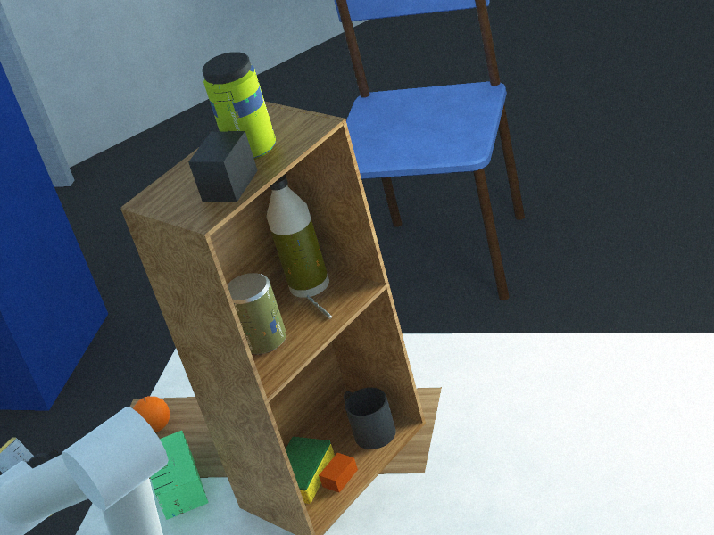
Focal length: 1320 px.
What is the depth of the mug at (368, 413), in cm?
231.5
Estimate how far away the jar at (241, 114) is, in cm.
188.9
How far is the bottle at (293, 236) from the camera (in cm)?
210.6
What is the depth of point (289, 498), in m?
2.103
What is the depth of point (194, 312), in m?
1.934
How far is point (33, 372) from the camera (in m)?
3.616
